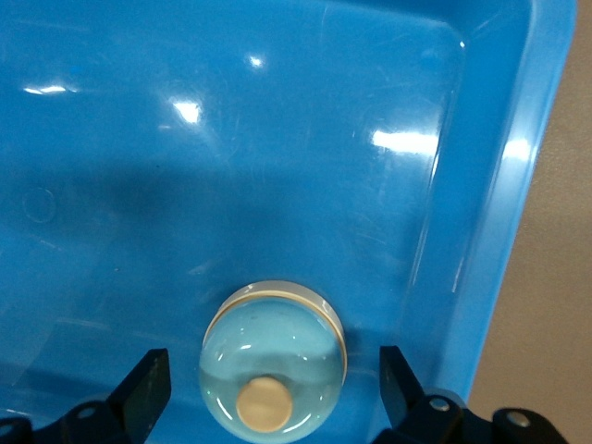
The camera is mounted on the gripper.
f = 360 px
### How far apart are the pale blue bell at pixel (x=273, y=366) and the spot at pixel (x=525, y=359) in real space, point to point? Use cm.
11.7 centimeters

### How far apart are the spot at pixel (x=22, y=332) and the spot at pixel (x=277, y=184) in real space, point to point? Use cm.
14.7 centimeters

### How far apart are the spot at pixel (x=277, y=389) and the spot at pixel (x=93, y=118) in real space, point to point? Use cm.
13.8 centimeters

